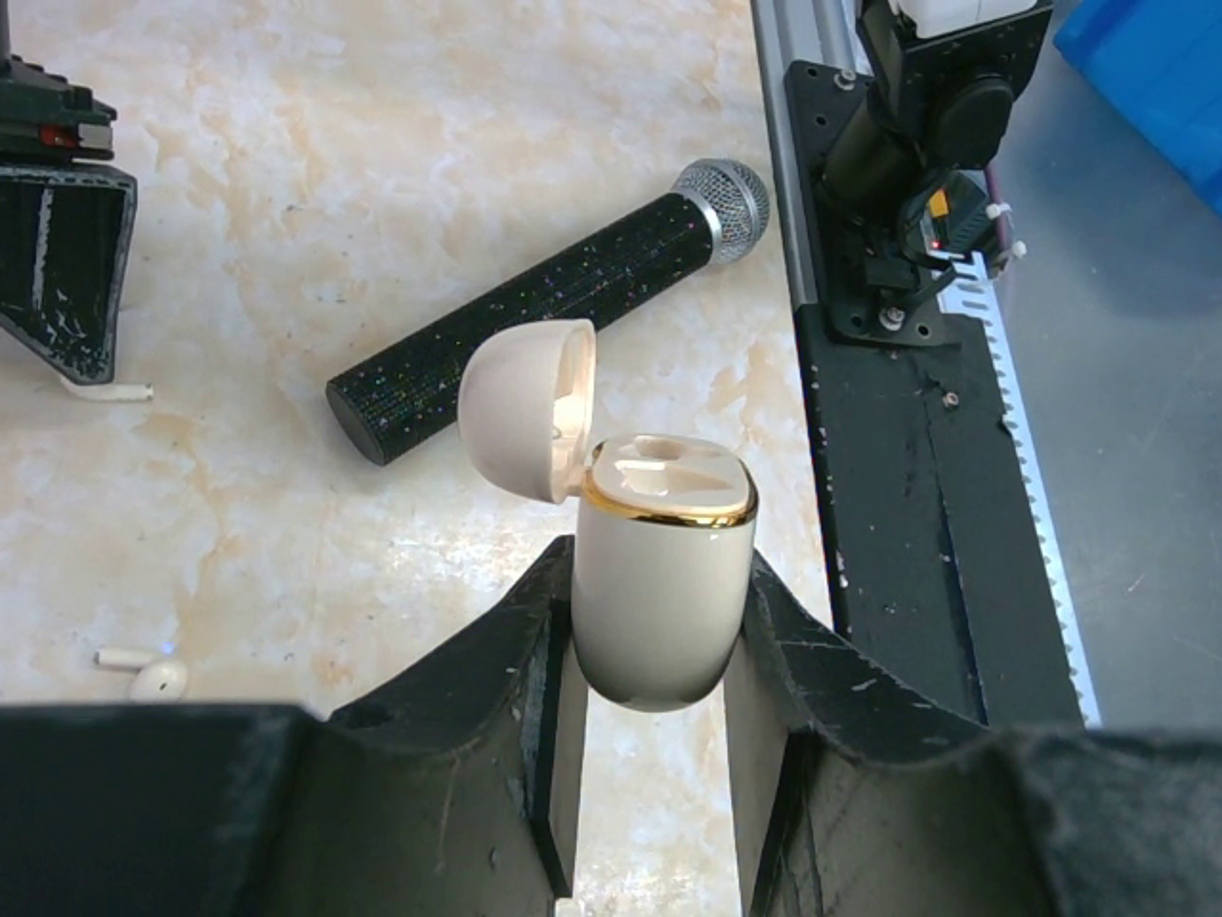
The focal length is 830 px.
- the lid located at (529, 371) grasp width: 2 centimetres
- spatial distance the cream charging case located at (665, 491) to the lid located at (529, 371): 3 centimetres
